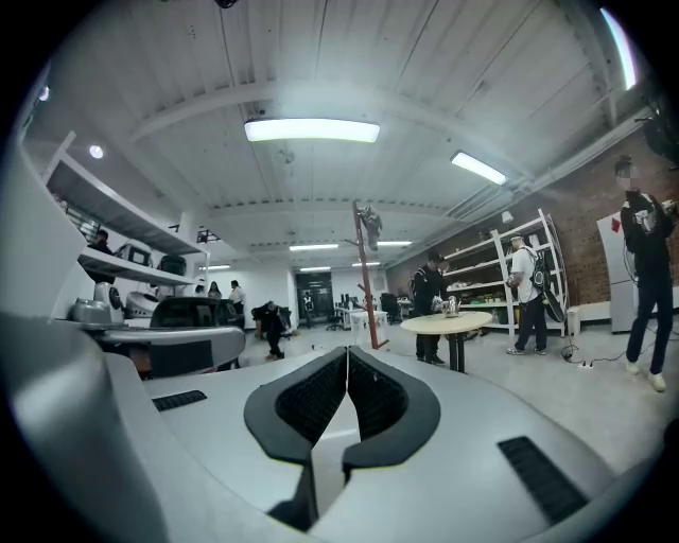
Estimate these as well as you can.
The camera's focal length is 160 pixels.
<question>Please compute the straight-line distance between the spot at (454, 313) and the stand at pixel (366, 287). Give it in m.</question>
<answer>1.29 meters</answer>
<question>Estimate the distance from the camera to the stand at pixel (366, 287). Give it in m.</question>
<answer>0.85 meters</answer>
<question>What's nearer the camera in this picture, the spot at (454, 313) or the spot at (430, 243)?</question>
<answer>The spot at (454, 313)</answer>
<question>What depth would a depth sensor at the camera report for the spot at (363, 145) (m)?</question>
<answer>1.56 meters</answer>
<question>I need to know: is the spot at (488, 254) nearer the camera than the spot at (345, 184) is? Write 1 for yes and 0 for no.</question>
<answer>0</answer>
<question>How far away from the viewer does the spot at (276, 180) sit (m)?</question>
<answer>1.98 meters</answer>
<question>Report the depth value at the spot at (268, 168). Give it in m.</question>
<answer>1.72 meters</answer>
